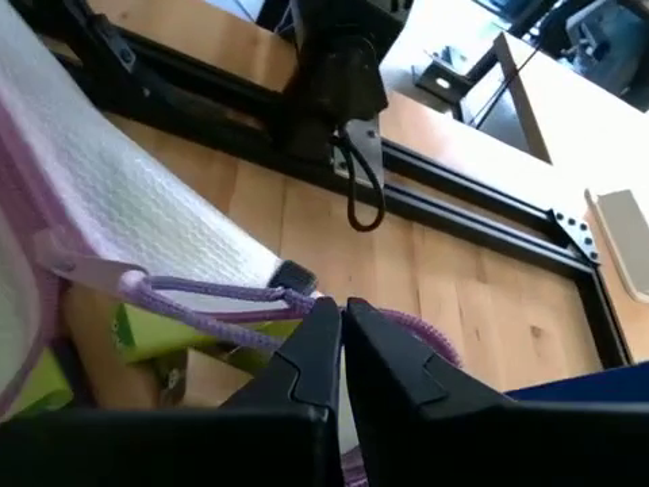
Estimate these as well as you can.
**Question:** Of the point at (626, 265) and the point at (553, 367), is the latter farther from the camera?
A: No
B: Yes
**Answer:** A

**Question:** how far away is the point at (607, 233) from the point at (553, 367)
A: 0.13 metres
B: 0.06 metres
C: 0.27 metres
**Answer:** C

**Question:** Please compare the point at (500, 346) and the point at (360, 81) and say which is nearer to the camera.
A: the point at (360, 81)
B: the point at (500, 346)
**Answer:** A

**Question:** Estimate how far from the lens the point at (607, 233) is.
A: 0.58 metres
B: 0.41 metres
**Answer:** A

**Question:** Camera distance of the point at (279, 379)?
A: 0.04 metres
B: 0.06 metres
**Answer:** B

